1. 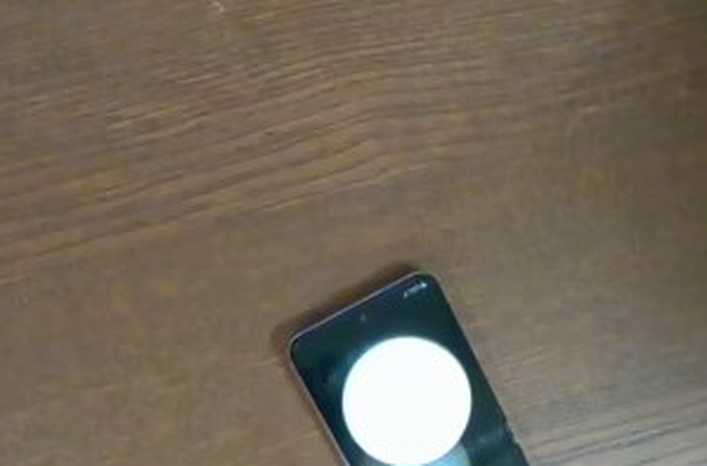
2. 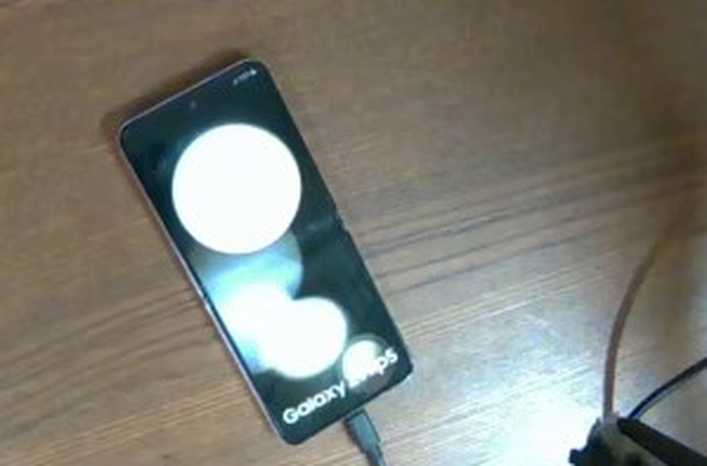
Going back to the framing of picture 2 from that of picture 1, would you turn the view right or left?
right

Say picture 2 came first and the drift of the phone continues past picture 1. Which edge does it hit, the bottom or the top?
the bottom

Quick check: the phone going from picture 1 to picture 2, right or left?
left

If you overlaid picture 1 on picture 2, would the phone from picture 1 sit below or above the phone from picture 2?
below

